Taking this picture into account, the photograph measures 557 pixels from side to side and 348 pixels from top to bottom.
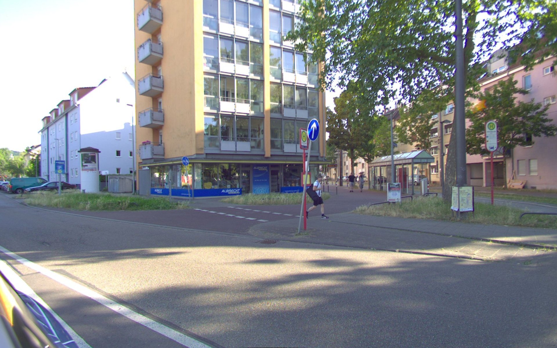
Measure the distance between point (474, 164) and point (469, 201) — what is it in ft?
113

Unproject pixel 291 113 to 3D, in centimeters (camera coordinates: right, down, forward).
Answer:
(141, -459, 2297)

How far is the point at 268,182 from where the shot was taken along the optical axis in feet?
77.1

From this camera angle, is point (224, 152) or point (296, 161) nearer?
point (224, 152)

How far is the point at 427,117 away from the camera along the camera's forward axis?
3983cm

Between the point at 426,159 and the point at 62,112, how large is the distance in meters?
58.2

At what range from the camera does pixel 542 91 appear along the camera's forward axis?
89.1 ft

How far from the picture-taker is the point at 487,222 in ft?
31.6

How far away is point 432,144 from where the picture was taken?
1758 inches

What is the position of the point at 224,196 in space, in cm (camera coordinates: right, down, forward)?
(-367, 168, 2163)

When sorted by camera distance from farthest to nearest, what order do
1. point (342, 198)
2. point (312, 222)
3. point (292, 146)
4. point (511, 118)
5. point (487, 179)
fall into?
point (487, 179) > point (511, 118) > point (292, 146) > point (342, 198) > point (312, 222)

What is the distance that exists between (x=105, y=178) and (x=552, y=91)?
50161 mm

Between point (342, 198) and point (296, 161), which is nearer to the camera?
point (342, 198)

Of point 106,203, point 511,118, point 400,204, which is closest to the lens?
point 400,204

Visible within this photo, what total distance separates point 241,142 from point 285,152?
11.6 feet

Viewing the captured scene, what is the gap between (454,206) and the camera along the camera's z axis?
35.3 ft

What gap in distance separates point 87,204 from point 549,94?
3799cm

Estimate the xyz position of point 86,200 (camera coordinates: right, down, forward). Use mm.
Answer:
(-11030, 1581, 16959)

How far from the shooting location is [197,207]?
15.8m

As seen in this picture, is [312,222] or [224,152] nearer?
[312,222]

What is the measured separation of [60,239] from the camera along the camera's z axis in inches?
306

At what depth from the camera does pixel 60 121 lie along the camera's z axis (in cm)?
5239

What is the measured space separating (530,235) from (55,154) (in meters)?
67.6
